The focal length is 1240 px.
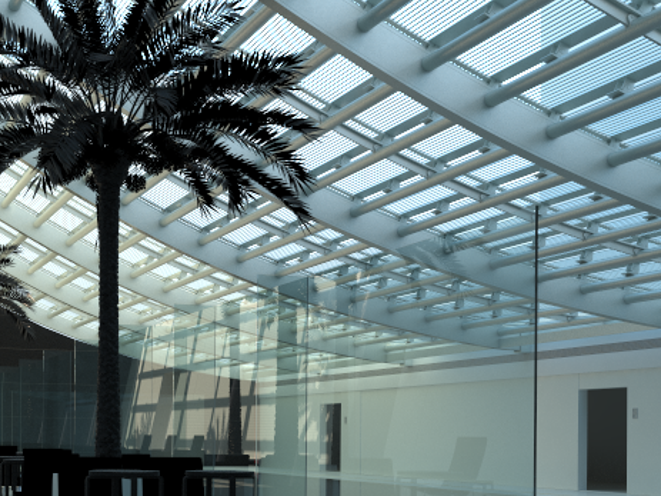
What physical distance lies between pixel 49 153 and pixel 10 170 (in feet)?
55.3

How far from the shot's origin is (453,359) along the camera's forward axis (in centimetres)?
931

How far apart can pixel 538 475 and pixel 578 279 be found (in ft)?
24.3

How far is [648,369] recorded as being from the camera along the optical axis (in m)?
26.3

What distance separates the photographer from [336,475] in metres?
11.1

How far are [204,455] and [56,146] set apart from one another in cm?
394

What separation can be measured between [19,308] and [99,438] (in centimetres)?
2056

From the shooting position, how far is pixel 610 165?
17.0 meters

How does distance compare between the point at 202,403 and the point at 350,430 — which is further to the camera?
the point at 202,403

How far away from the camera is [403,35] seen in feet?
53.1

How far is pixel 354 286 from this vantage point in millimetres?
11016

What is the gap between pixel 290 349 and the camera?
38.9ft

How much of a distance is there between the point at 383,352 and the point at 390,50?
645cm

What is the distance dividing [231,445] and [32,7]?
9779mm

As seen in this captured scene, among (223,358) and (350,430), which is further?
(223,358)

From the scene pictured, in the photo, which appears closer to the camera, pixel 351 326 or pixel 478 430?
pixel 478 430

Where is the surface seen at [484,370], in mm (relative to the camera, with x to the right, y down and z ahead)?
(1078, 871, 8884)

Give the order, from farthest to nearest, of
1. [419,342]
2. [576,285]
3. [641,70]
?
[576,285] > [641,70] > [419,342]

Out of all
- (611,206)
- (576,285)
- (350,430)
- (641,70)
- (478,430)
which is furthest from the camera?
(576,285)

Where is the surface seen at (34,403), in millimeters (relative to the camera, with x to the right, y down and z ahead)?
(-5990, 3126, 24718)

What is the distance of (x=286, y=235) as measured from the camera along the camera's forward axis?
82.3 feet

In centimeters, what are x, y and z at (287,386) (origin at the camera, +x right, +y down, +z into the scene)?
(-40, 131, 1180)

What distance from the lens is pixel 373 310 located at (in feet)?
34.9
